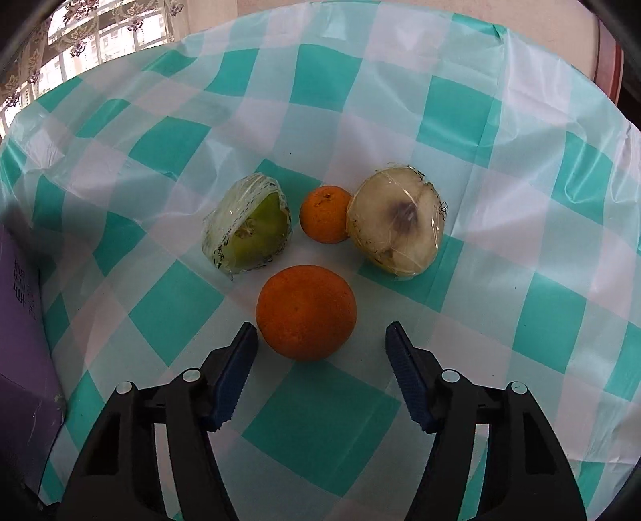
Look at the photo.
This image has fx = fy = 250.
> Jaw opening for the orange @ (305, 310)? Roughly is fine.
43 mm, roughly.
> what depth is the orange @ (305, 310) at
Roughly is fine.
I'd estimate 96 mm.
